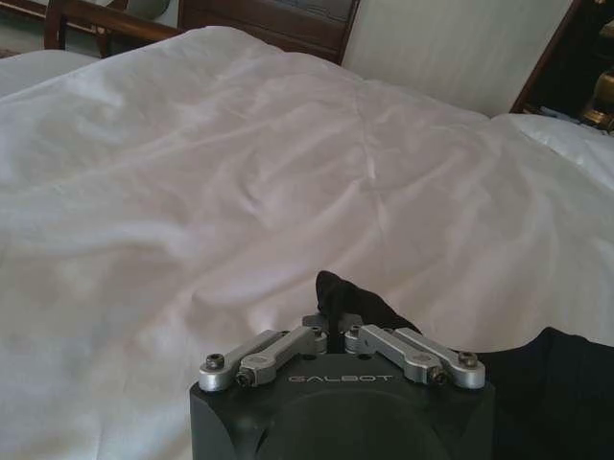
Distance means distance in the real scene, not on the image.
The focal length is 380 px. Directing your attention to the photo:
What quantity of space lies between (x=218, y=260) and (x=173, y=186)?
11.2cm

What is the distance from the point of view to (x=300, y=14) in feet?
8.094

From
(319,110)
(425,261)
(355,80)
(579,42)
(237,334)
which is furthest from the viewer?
(579,42)

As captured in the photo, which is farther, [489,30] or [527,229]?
[489,30]

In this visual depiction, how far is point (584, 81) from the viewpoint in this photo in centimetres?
283.7

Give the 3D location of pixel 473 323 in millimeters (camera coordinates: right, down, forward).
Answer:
(156, 83, 356)

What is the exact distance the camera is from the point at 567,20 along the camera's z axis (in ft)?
8.910

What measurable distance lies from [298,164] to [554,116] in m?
1.921

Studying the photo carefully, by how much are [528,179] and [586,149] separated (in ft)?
1.441

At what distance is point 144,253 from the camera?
312 mm

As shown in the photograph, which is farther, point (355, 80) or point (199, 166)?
point (355, 80)

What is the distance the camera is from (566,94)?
2908 mm

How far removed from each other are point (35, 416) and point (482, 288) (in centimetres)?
39.5

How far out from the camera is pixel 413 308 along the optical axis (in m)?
0.351

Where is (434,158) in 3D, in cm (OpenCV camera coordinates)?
(24.2, -14.8, 72.6)

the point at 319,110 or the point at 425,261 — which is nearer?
the point at 425,261

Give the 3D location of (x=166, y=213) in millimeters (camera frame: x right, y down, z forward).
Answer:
(-135, -21, 359)

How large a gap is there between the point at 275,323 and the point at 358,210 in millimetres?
221

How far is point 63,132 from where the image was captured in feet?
1.360

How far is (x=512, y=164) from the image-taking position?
0.839 meters

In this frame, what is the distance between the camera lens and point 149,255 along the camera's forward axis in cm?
31.2

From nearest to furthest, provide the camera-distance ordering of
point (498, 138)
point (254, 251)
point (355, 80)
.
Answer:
1. point (254, 251)
2. point (498, 138)
3. point (355, 80)

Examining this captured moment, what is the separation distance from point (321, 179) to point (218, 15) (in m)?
2.472
